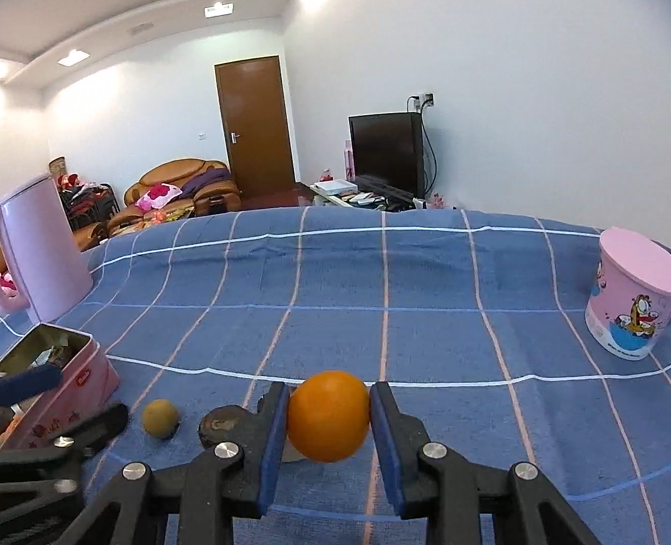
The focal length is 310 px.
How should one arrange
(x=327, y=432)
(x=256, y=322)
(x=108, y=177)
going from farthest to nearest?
(x=108, y=177) → (x=256, y=322) → (x=327, y=432)

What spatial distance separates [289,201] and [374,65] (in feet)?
7.623

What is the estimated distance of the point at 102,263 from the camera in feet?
1.368

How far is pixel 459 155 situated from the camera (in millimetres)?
1315

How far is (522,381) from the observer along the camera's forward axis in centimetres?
17.6

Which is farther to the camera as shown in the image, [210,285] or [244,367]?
[210,285]

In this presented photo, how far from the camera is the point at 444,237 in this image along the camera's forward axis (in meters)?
0.298

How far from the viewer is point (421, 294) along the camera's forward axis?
11.17 inches

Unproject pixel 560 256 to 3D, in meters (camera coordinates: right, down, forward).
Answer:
(0.233, -0.024, 0.263)

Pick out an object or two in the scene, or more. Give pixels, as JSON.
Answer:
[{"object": "pink cartoon cup", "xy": [636, 300]}]

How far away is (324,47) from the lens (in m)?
2.327

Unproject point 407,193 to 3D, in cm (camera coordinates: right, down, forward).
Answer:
(37.5, -41.6, 156.5)

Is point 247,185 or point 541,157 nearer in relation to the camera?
point 541,157

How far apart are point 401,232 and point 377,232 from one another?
0.024 metres

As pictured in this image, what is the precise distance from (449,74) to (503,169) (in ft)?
1.762

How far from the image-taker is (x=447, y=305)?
0.270m

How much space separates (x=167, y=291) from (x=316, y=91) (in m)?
3.158

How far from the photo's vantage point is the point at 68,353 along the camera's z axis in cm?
22.2
